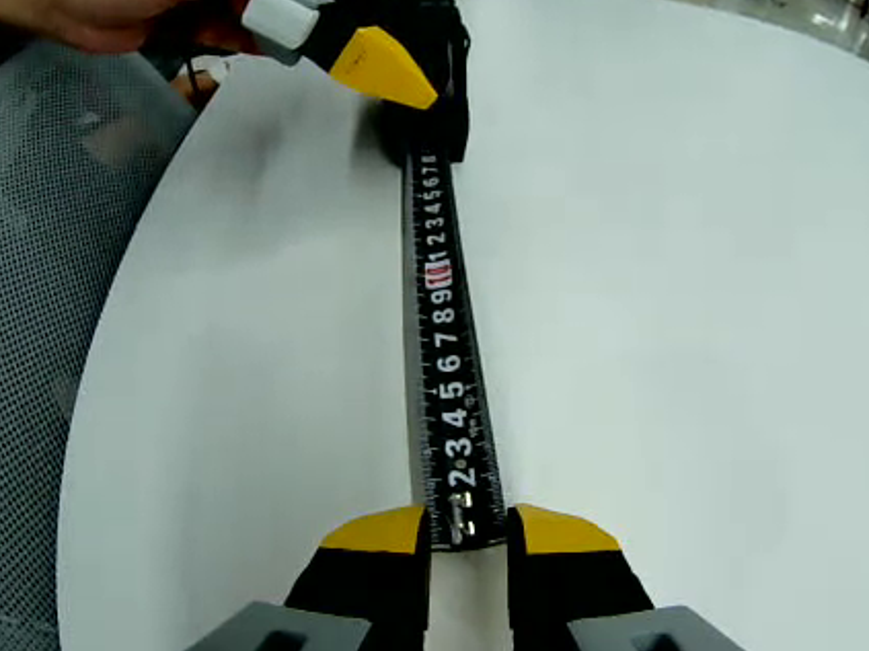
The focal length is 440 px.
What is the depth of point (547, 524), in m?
0.090
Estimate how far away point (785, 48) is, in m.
0.399
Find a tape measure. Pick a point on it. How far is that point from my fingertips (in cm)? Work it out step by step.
Where the fingertips would meet: pixel (484, 489), depth ≈ 12.5 cm
Tape measure: pixel (446, 378), depth ≈ 15.0 cm
Ahead = object depth − fingertip depth = 15.0 − 12.5 = 2.5 cm
Right of the fingertips ≈ -1.3 cm
Down from the fingertips ≈ -3.1 cm
Distance = √(ahead² + right² + down²) = √(2.5² + (-1.3)² + (-3.1)²) = 4.2 cm
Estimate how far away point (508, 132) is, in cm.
25.9
